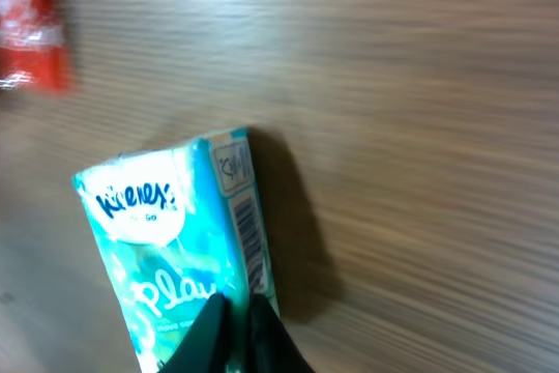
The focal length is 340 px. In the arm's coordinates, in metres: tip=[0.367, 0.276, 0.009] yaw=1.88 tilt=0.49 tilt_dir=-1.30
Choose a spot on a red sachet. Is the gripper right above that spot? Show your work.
Red sachet: at (24, 27)
Where the gripper would land: (265, 271)
Gap right in the image ≈ -0.092 m
Gap up in the image ≈ 0.074 m
Image right, in the arm's axes = (cos(yaw), sin(yaw)) = (cos(1.88), sin(1.88)) = (-0.304, 0.953)
Image up, in the arm's axes = (-sin(yaw), cos(yaw)) = (-0.953, -0.304)
Move = gap right × image right + gap up × image up = -0.092 × (-0.304, 0.953) + 0.074 × (-0.953, -0.304) = (-0.043, -0.110) m
Target = tip + move = (0.367, 0.276) + (-0.043, -0.110) = (0.324, 0.166) m
Length of the move = √((-0.043)² + (-0.110)²) = 0.118 m
Lined up (within 0.02 m)? 0.118 ≥ 0.02, so no
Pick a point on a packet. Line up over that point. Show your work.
Packet: at (171, 198)
Where the gripper would land: (265, 271)
Gap right in the image ≈ -0.015 m
Gap up in the image ≈ 0.034 m
Image right, in the arm's axes = (cos(yaw), sin(yaw)) = (cos(1.88), sin(1.88)) = (-0.304, 0.953)
Image up, in the arm's axes = (-sin(yaw), cos(yaw)) = (-0.953, -0.304)
Move = gap right × image right + gap up × image up = -0.015 × (-0.304, 0.953) + 0.034 × (-0.953, -0.304) = (-0.028, -0.025) m
Target = tip + move = (0.367, 0.276) + (-0.028, -0.025) = (0.339, 0.251) m
Length of the move = √((-0.028)² + (-0.025)²) = 0.038 m
Lined up to begin with (within 0.02 m)? 0.038 ≥ 0.02, so no
